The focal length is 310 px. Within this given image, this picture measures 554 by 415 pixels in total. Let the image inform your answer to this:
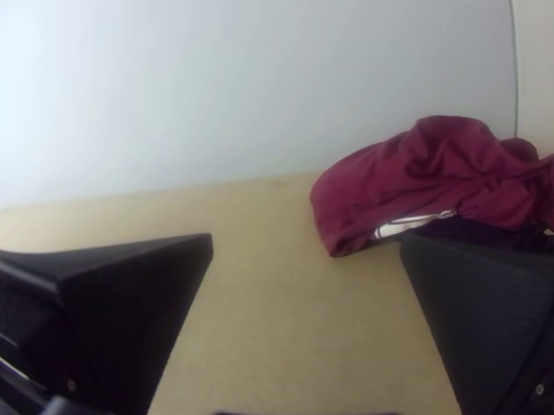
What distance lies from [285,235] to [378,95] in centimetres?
39.1

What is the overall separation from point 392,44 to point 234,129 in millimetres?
386

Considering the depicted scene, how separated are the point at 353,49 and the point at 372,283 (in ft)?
1.571

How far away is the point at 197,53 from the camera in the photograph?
567 millimetres

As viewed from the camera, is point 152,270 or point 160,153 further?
point 160,153

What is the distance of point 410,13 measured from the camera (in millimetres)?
497

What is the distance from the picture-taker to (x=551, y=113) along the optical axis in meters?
0.476

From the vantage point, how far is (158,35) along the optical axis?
0.551 metres

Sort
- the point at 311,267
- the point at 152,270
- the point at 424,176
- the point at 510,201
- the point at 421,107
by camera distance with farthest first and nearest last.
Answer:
the point at 421,107
the point at 311,267
the point at 424,176
the point at 510,201
the point at 152,270

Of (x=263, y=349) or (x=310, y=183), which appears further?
(x=310, y=183)

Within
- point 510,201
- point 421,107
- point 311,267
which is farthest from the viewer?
point 421,107

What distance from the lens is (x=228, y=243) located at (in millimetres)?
396

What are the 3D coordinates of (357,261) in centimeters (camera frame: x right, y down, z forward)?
(8.6, 6.0, 31.9)

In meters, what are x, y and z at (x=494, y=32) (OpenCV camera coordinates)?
(0.505, -0.396, 0.489)

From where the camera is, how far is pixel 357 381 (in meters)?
0.194

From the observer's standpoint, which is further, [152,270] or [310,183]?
[310,183]

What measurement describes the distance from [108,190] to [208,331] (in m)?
0.631

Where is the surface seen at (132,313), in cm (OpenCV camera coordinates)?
(-3.6, 2.7, 6.6)

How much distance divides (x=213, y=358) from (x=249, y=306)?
0.068 metres

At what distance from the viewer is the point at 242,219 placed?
1.479 feet

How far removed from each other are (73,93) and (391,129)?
0.794 metres

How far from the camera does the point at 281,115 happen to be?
2.043 feet

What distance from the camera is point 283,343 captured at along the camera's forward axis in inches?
9.47
